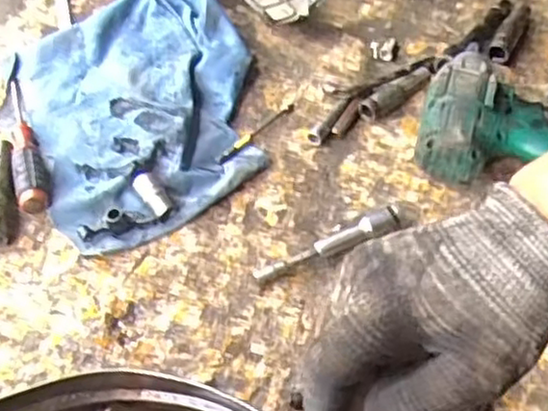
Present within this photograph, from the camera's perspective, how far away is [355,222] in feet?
1.916

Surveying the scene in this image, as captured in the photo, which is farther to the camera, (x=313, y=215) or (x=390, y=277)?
(x=313, y=215)

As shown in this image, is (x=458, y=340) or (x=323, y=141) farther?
(x=323, y=141)

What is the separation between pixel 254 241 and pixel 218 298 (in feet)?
0.200

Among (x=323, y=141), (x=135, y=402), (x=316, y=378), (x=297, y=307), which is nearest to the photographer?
(x=316, y=378)

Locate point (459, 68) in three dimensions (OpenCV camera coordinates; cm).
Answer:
(16.0, -11.8, 60.7)

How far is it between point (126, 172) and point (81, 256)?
7.9cm

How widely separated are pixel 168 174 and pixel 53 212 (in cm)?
10.0

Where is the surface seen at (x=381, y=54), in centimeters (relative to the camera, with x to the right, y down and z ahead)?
(10.6, -14.9, 69.3)

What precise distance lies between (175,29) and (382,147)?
233 millimetres

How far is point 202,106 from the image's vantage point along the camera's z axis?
0.639 metres

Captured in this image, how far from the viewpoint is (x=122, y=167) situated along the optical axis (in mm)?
586

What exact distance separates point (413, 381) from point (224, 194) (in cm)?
31.7

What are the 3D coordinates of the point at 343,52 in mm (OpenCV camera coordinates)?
(69, -153, 698)

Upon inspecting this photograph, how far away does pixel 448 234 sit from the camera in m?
0.297

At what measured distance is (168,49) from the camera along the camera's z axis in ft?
2.191

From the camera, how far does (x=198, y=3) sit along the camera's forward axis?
68.3 cm

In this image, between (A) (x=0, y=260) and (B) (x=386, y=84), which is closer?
(A) (x=0, y=260)

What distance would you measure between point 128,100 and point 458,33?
34.6 centimetres

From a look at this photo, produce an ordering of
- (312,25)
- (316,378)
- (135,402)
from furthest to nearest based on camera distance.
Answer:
(312,25), (135,402), (316,378)

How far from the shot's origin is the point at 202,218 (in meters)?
0.580

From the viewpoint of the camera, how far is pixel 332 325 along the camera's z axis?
0.981 feet

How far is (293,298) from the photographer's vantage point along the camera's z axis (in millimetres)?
543
